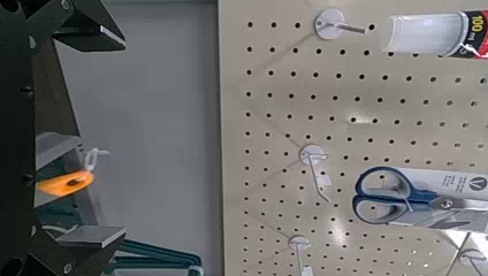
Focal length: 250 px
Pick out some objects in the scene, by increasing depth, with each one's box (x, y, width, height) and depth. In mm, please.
- clear plastic bottle: [380, 10, 108, 50]; 209 mm
- orange plastic handle: [37, 170, 57, 27]; 226 mm
- blue-handled scissors: [352, 167, 88, 57]; 279 mm
- metal pegboard hook: [314, 9, 52, 30]; 290 mm
- beige pegboard: [219, 0, 269, 276]; 345 mm
- metal pegboard hook: [299, 145, 32, 57]; 364 mm
- metal pegboard hook: [459, 248, 28, 28]; 411 mm

